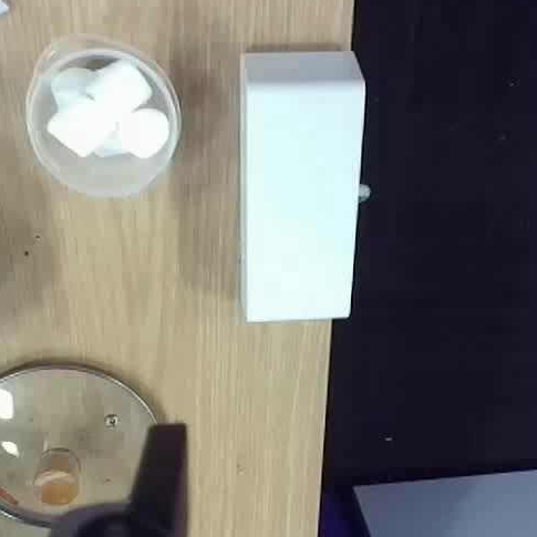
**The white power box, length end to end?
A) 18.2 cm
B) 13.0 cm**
A

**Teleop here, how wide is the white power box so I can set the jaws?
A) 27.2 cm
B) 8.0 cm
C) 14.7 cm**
B

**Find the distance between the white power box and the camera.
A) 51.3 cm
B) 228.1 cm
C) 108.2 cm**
A

